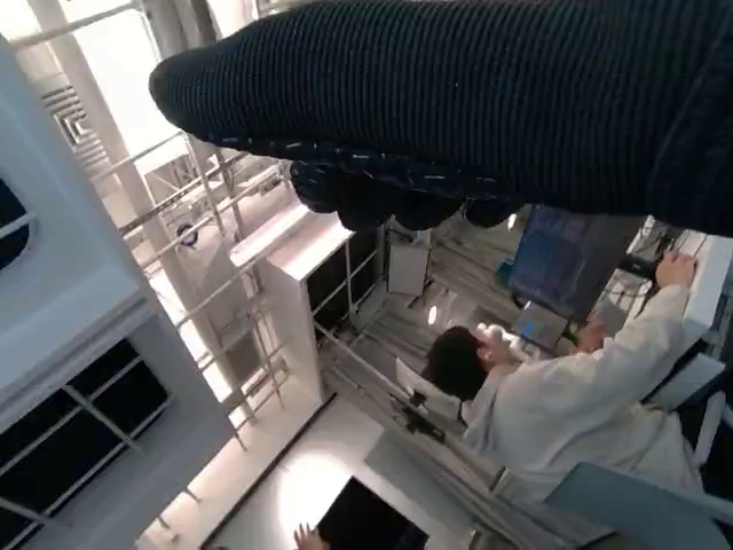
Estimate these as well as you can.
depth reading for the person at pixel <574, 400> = 101.8 centimetres
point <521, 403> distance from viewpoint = 108.8 centimetres
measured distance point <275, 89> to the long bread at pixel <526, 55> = not in frame
